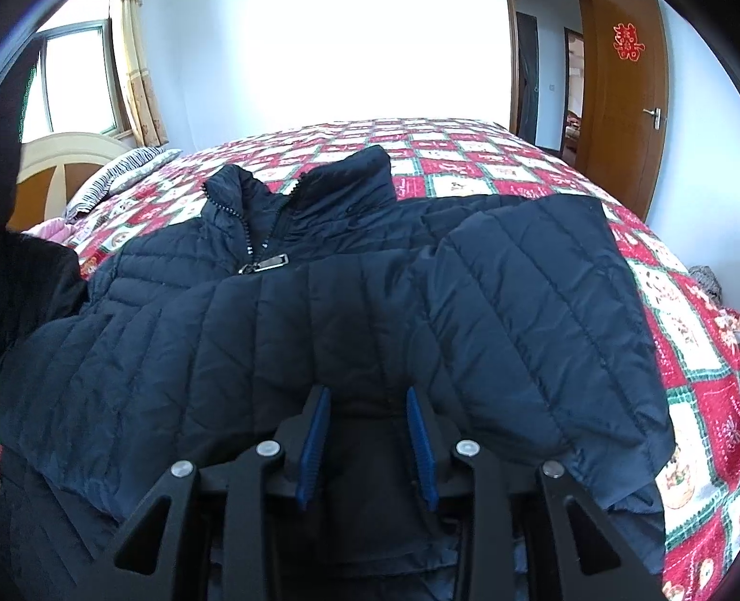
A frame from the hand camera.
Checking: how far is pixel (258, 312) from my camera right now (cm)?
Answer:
15.5 centimetres
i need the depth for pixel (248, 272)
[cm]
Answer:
19.2 centimetres
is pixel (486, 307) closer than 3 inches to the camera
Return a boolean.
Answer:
false
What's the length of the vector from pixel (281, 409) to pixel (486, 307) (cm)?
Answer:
10.1 centimetres
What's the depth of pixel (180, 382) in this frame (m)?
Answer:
0.121 metres
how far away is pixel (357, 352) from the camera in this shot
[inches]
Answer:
5.1 inches
